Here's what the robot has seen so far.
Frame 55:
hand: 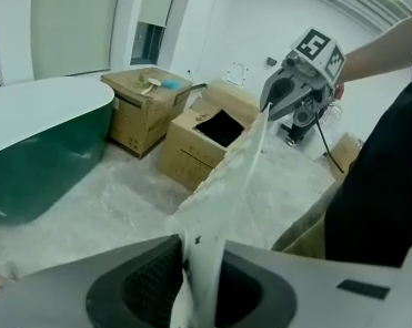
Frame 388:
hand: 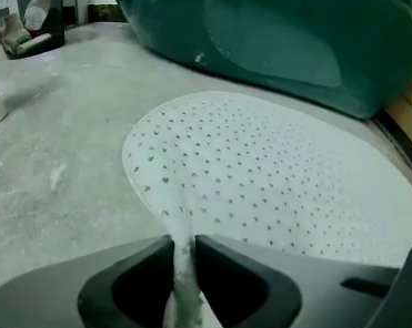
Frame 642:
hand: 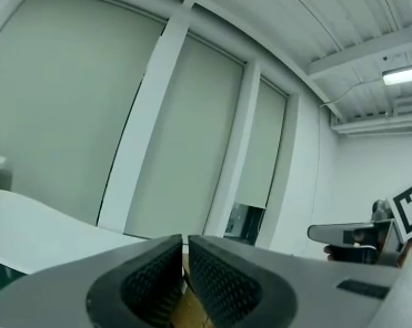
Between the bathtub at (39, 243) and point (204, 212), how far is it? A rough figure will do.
145 cm

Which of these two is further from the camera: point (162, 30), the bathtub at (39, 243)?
point (162, 30)

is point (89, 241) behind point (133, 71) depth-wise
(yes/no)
no

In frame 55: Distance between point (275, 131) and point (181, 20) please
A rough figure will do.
268 cm

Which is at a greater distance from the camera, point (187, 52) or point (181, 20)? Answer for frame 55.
point (187, 52)

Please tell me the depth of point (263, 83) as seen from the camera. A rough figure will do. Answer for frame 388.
33 cm

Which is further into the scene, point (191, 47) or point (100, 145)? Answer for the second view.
point (191, 47)

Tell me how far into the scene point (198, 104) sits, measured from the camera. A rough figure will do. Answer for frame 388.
23 cm

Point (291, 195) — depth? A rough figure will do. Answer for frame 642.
231 cm

